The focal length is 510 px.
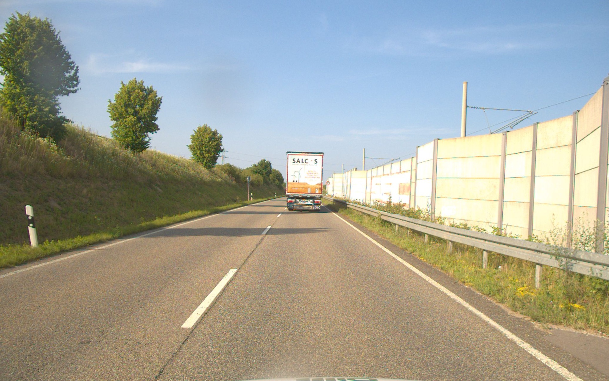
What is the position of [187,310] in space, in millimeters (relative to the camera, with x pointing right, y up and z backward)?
(-1488, -1429, -6246)

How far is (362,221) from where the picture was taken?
24.2 m

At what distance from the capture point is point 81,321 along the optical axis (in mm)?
5681

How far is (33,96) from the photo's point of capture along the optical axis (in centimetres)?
2547

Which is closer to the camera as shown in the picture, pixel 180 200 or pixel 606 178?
pixel 606 178

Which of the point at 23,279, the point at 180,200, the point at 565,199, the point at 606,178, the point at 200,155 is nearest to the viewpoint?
the point at 23,279

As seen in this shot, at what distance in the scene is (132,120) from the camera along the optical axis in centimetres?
4009

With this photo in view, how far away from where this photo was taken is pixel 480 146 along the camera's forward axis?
25.0m

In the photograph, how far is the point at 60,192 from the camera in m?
20.8

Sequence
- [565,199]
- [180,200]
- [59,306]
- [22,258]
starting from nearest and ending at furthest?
[59,306] → [22,258] → [565,199] → [180,200]

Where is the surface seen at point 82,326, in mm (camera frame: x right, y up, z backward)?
(-2398, -1402, -5419)

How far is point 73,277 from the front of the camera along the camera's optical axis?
8219 millimetres

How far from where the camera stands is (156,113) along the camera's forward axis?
136ft

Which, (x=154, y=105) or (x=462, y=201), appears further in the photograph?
(x=154, y=105)

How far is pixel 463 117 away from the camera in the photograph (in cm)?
3009

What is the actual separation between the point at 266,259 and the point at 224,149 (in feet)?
212

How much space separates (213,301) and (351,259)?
522 cm

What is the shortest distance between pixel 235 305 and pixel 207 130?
6799 centimetres

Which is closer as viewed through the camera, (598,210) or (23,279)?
(23,279)

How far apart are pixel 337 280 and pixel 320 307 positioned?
218cm

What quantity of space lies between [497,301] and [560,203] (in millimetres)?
12889

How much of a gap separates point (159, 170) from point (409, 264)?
34.0 m

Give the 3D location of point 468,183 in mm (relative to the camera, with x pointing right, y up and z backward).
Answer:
(7993, 187, -25709)
